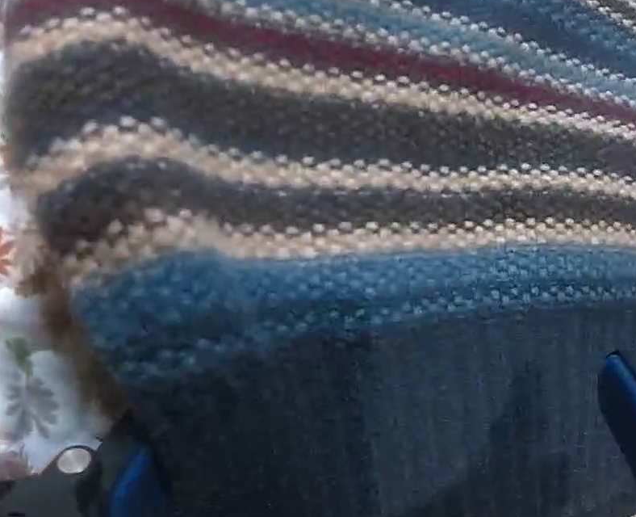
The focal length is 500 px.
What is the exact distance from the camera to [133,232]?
87 mm

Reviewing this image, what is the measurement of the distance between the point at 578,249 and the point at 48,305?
0.147 m

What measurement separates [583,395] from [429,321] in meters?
0.063

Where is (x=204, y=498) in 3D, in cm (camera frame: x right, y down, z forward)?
(-2.6, 5.1, 9.6)

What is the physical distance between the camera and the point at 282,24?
0.378ft

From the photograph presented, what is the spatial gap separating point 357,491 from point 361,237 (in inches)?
2.49

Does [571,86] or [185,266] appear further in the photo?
[571,86]

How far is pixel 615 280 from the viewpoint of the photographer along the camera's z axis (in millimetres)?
141

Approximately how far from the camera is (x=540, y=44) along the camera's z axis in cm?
14.1

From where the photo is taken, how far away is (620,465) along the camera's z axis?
0.142m

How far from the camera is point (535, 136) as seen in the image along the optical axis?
13.8 centimetres

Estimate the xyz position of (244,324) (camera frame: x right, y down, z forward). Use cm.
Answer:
(-1.5, 1.4, 10.2)

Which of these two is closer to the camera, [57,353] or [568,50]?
[57,353]

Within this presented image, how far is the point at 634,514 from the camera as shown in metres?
0.160

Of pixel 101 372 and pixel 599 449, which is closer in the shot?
pixel 101 372

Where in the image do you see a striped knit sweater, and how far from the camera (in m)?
[397, 87], 0.126 m

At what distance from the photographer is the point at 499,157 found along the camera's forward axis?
0.441 feet

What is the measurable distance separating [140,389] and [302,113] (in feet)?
0.241
